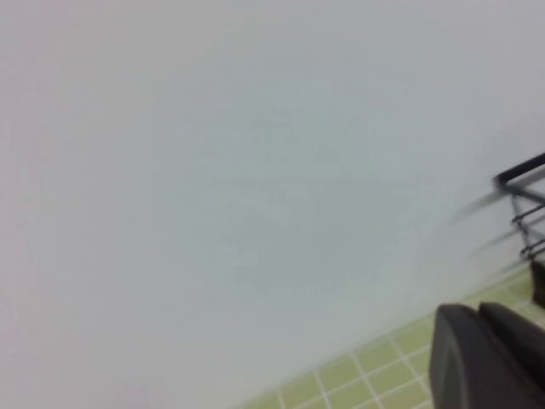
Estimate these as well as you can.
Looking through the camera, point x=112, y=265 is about 18.9 in away.
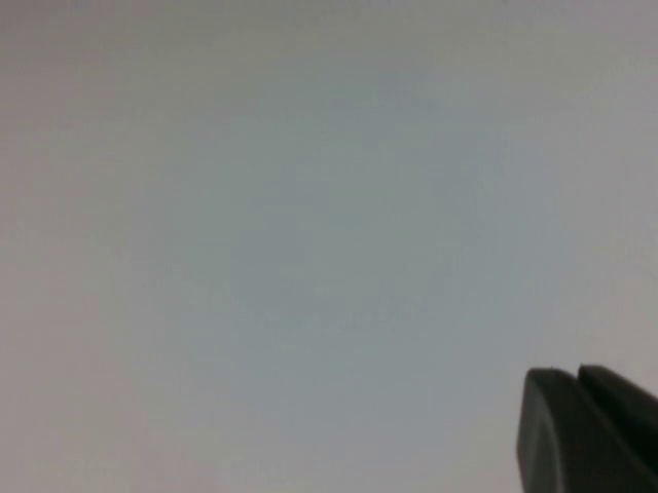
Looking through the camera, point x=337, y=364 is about 15.6 in away.
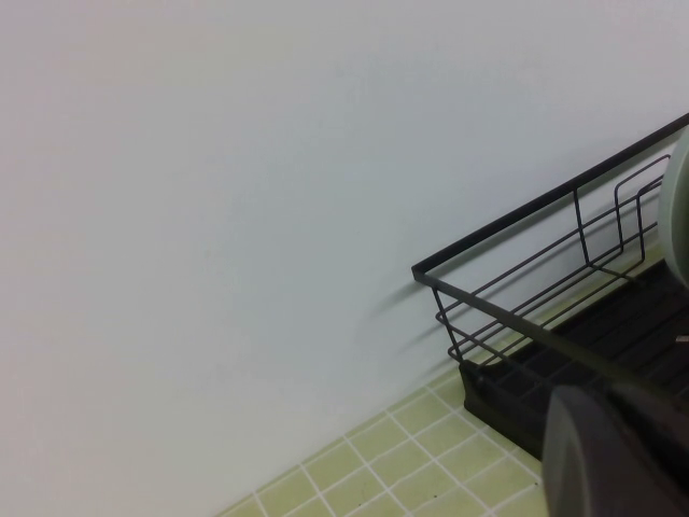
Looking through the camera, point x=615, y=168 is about 23.9 in away.
